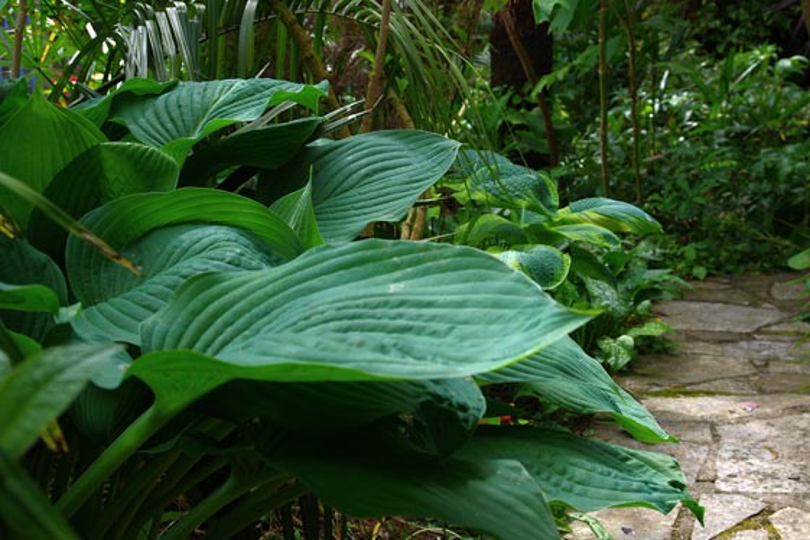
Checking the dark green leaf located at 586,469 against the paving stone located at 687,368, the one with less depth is the dark green leaf.
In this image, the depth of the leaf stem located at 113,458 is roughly 1.17 m.
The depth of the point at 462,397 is 1.18 m.
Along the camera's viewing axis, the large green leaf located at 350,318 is 1.12 m out.
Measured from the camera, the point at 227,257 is 1.31 m away.
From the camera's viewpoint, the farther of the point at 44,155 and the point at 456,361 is the point at 44,155.
